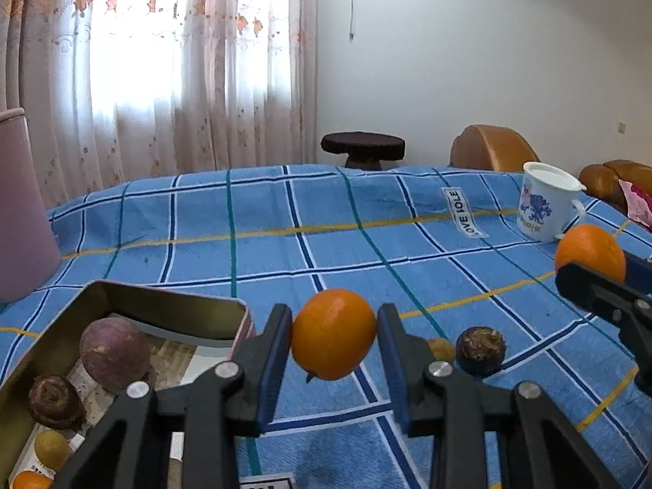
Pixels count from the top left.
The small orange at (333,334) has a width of 3.1cm.
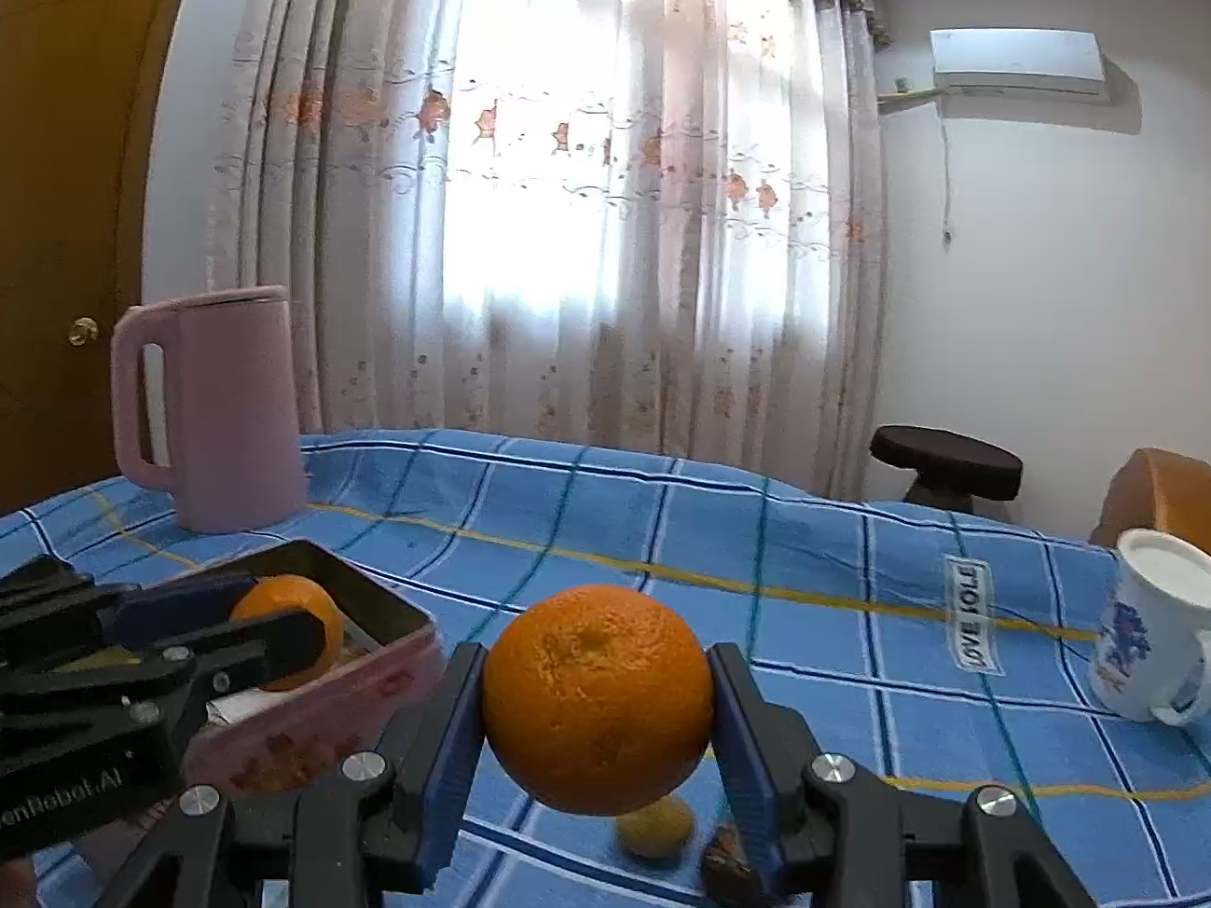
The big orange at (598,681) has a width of 4.3cm.
